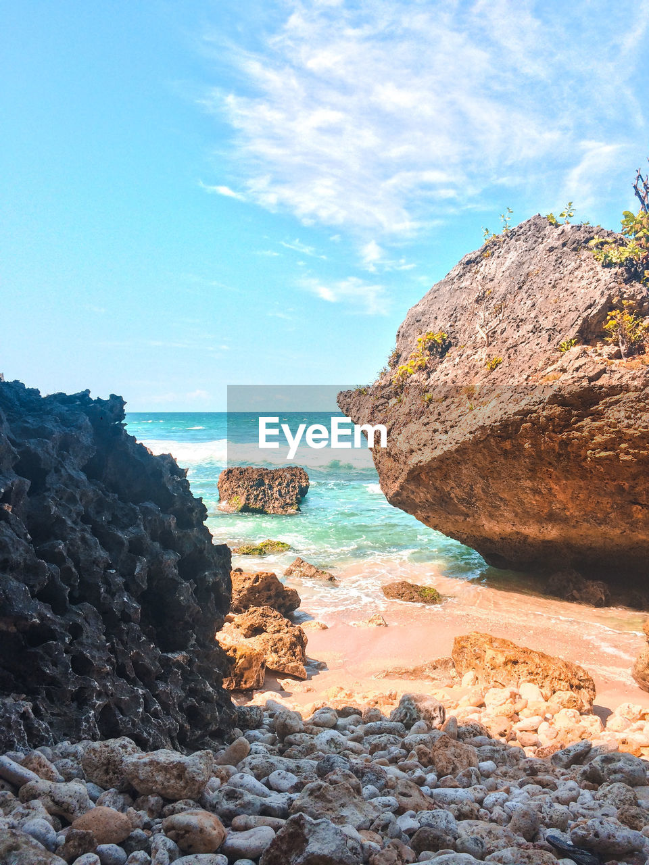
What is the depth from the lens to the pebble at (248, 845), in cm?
253.1
